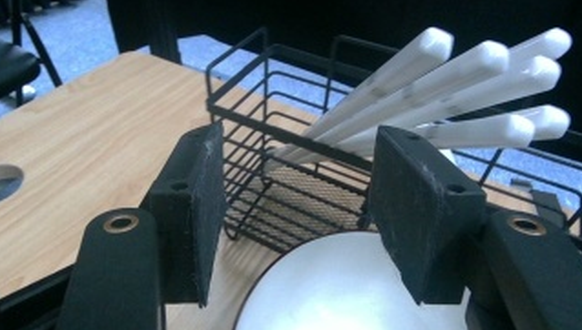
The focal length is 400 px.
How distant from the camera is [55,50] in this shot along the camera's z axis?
1652 millimetres

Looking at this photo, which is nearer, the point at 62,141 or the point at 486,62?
the point at 486,62

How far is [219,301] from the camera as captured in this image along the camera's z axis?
10.64 inches

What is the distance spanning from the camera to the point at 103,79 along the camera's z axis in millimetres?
454

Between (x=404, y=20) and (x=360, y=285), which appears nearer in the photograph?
(x=360, y=285)

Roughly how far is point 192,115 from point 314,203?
0.565ft

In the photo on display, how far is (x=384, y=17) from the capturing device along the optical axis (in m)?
1.107

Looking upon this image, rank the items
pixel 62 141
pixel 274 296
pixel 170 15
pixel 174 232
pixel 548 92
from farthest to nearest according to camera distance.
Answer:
pixel 170 15 > pixel 548 92 > pixel 62 141 > pixel 274 296 > pixel 174 232

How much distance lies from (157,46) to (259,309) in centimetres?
136.6

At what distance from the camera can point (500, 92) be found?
10.9 centimetres

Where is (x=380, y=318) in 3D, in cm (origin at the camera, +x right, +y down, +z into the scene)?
(4.2, 7.3, 19.7)

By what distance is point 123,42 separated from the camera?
1336 mm

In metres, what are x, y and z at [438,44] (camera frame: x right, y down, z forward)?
(0.034, -0.028, 0.093)

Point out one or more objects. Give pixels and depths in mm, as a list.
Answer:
- basket (278, 108): 437 mm
- bowl (342, 309): 196 mm

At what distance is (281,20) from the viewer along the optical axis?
1.282m

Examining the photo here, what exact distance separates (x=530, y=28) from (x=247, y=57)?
3.215ft

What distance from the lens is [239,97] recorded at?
448 millimetres

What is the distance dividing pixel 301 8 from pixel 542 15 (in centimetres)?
63.3
